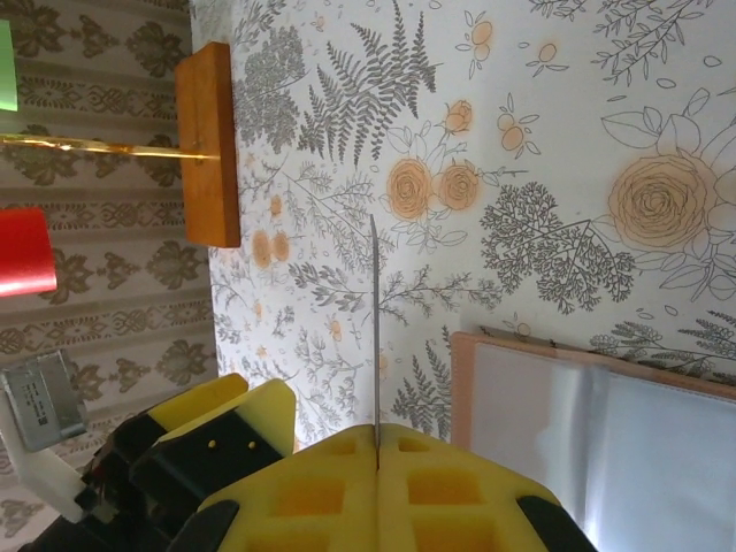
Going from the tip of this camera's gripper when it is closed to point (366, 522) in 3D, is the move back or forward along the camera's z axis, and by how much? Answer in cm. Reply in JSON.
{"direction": "back", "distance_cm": 3.5}

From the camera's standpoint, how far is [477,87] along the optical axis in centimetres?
24.8

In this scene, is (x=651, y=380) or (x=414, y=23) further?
(x=414, y=23)

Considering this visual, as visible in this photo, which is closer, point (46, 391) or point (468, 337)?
point (46, 391)

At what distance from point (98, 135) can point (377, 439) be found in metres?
0.613

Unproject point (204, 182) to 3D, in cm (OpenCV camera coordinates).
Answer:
(-19.0, -10.6, 50.9)

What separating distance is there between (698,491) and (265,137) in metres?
0.407

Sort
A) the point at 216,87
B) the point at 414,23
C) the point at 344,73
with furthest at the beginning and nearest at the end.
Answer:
the point at 216,87, the point at 344,73, the point at 414,23

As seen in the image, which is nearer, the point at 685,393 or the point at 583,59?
the point at 685,393

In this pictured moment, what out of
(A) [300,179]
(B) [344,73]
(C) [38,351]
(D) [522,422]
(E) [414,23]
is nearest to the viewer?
(D) [522,422]

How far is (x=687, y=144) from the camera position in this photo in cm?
17.8

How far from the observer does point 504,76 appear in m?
0.235

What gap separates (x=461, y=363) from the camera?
0.256 meters

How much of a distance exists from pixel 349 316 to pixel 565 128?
0.212 m

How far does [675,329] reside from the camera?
18.9 centimetres

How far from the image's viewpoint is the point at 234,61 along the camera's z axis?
45.9 cm

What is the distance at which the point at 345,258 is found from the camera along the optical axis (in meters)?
0.357

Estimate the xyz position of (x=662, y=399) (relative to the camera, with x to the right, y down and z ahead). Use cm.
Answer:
(12.4, 5.3, 19.0)

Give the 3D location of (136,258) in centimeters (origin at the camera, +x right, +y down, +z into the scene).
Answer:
(-31.2, -2.3, 59.1)

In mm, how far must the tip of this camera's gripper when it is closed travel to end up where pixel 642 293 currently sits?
160

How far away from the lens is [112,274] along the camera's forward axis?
1.884 feet

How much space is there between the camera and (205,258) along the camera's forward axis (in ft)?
2.141

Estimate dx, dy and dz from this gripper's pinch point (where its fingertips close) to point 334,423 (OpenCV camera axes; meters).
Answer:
(-0.034, 0.096, 0.304)

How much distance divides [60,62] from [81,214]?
17.5 cm

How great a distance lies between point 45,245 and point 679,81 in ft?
1.580

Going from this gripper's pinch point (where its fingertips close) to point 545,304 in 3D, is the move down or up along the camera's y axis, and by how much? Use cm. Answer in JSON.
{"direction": "up", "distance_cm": 2.1}

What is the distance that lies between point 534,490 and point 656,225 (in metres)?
0.167
